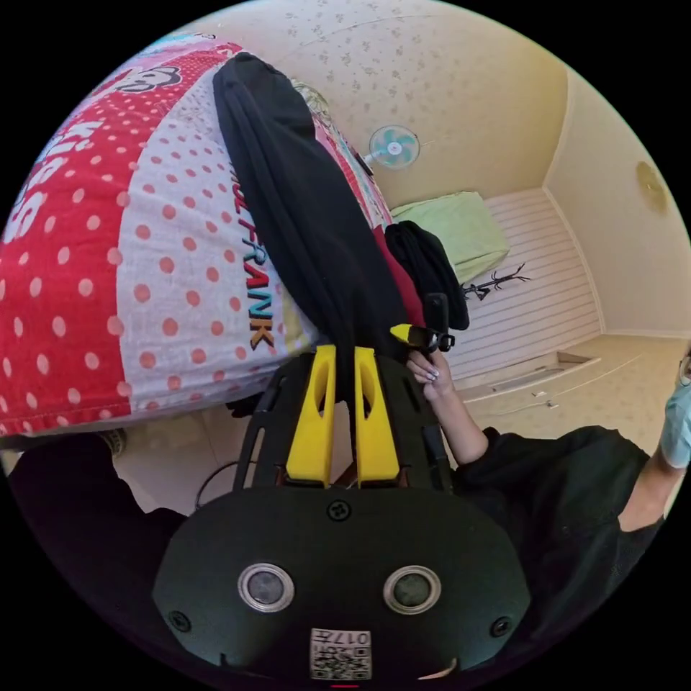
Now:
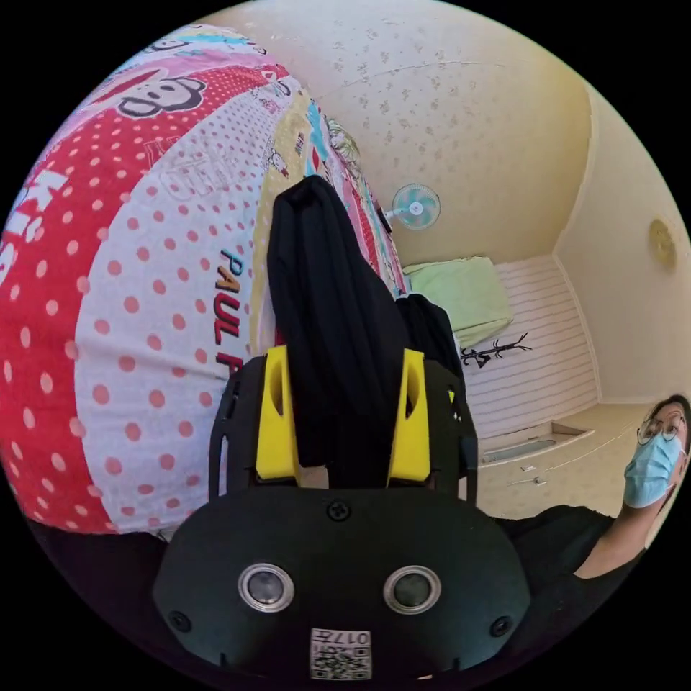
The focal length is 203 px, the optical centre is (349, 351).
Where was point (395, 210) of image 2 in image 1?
[373, 153]
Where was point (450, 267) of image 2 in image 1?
[438, 204]
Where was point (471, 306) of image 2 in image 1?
[465, 241]
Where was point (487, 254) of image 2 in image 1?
[475, 189]
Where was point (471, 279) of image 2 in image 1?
[461, 214]
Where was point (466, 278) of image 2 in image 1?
[456, 213]
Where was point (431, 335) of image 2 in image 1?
[426, 255]
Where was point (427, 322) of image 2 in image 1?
[419, 243]
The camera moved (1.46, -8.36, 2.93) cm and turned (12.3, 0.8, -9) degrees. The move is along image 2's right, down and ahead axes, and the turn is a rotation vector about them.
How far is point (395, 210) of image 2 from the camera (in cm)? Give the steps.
Match in image 1: (373, 153)
Lens distortion: too large to triangulate
Estimated depth ≈ 129.1 cm
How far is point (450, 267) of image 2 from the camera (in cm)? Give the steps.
Match in image 1: (438, 204)
Lens distortion: too large to triangulate
Estimated depth ≈ 213.6 cm
